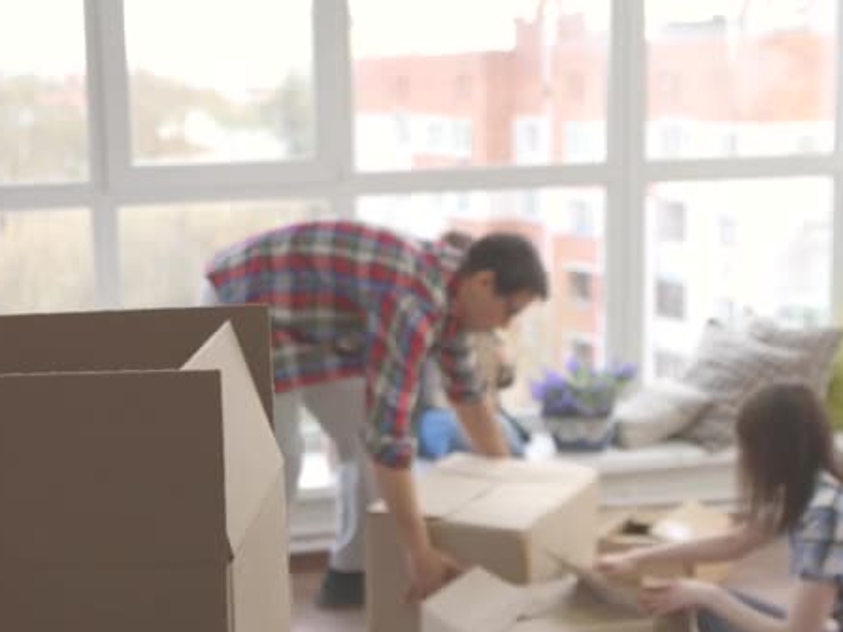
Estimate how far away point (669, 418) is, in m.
4.176
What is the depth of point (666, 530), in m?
3.201
